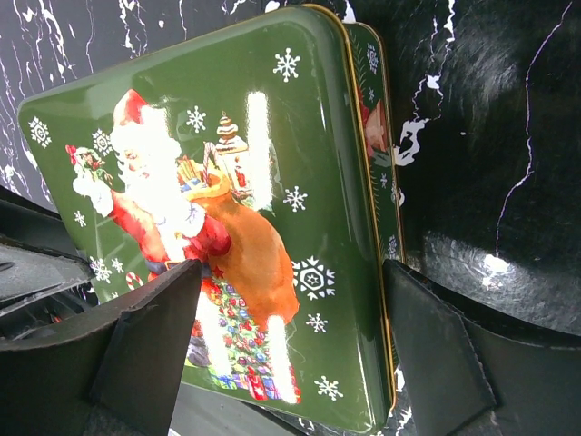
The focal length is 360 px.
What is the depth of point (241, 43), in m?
0.114
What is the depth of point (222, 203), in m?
0.138
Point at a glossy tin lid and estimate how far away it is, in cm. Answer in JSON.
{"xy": [212, 150], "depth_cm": 13.1}
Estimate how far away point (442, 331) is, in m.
0.088
